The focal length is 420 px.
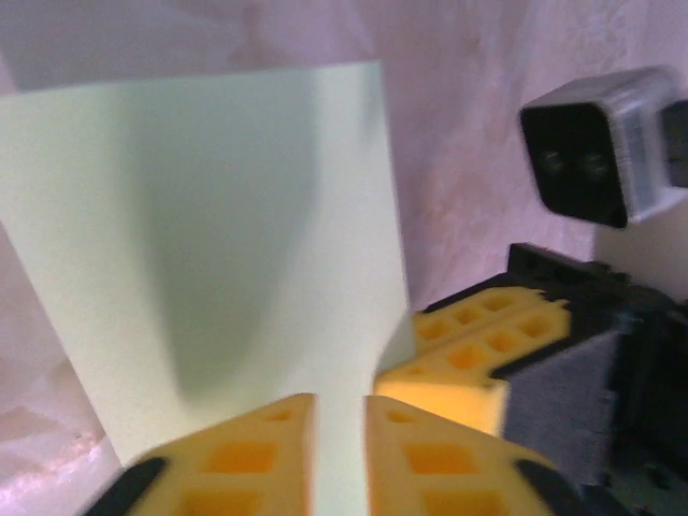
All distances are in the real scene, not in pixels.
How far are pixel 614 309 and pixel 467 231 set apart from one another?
11.2 cm

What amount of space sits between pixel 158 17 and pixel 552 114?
0.115 meters

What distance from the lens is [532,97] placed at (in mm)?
266

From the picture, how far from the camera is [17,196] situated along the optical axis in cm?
8.7

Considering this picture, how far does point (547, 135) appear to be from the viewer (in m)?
0.135

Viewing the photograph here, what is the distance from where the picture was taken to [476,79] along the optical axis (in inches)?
8.48

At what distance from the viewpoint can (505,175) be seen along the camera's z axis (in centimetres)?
25.4

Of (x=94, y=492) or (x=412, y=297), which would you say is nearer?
(x=94, y=492)

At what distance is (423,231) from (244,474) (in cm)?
15.5

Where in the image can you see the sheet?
(215, 247)

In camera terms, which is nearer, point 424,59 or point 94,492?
point 94,492

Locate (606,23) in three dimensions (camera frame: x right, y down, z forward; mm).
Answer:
(228, -201, 353)

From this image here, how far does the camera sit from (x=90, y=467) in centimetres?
10.7

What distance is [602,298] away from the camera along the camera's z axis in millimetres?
127

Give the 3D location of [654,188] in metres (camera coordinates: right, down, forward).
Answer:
(0.086, -0.020, 0.113)

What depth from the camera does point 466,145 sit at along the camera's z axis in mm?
217

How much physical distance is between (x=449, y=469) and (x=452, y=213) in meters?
0.159

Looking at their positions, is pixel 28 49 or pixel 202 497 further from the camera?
pixel 28 49
